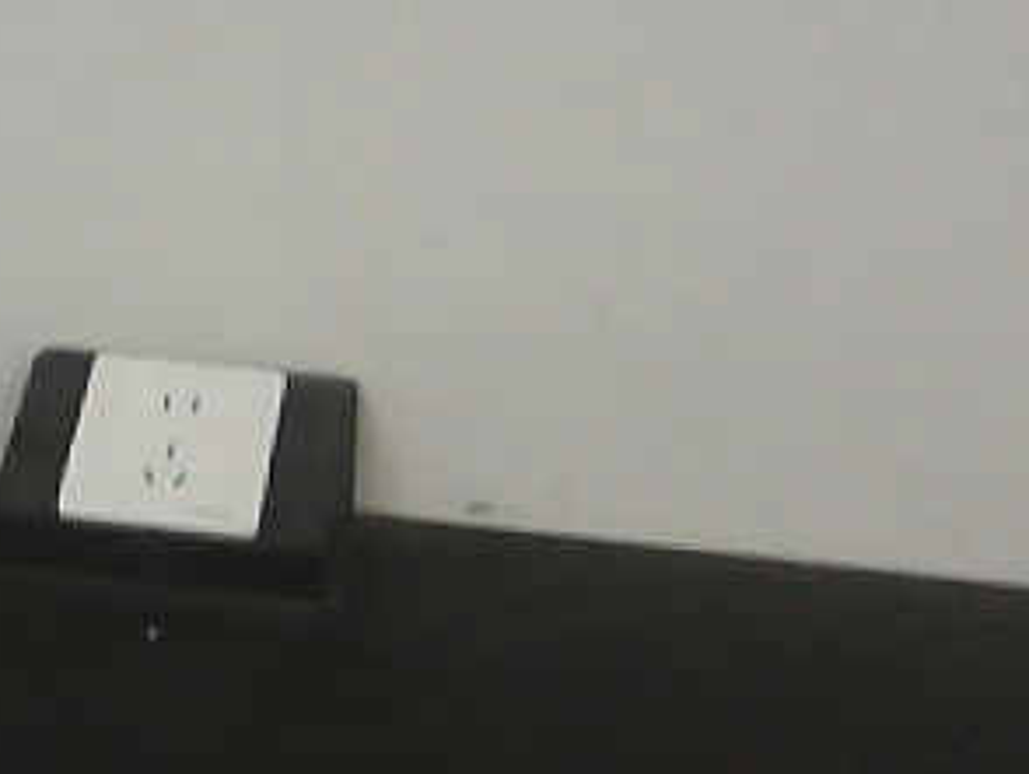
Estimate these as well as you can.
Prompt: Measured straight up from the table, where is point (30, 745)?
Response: Approx. 0.0 inches.

